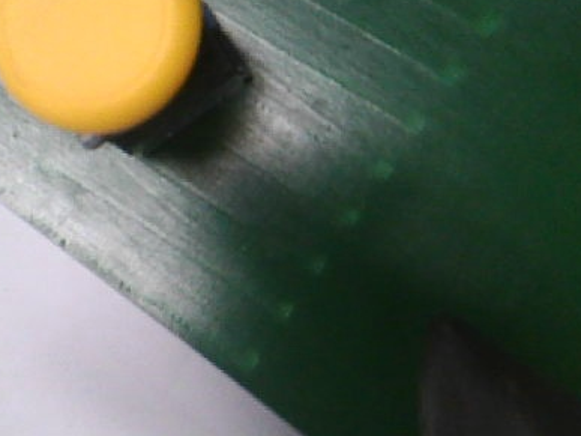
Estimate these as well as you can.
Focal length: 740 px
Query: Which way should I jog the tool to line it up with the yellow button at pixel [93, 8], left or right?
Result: left
